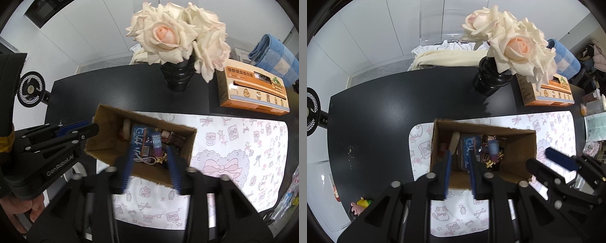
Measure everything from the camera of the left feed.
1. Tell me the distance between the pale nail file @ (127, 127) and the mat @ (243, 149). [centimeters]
36.4 cm
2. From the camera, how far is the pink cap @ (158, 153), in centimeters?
27.0 cm
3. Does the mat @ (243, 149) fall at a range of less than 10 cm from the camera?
no
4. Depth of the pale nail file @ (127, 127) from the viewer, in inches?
12.2 in
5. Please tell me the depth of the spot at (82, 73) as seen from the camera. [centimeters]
43.1 cm
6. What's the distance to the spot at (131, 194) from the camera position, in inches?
11.7 in
